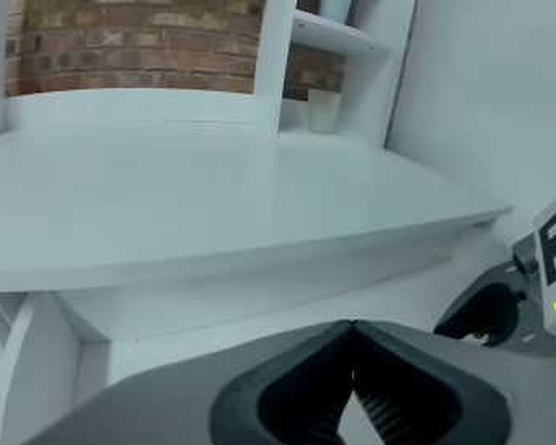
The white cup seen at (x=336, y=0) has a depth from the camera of 44.7 centimeters.
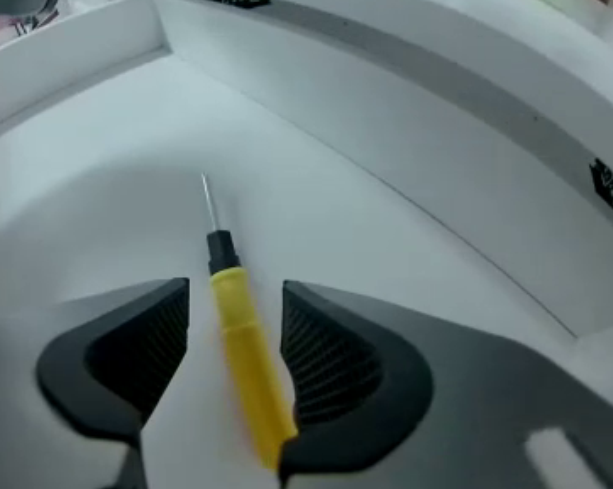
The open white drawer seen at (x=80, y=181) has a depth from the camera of 14.5 centimeters.
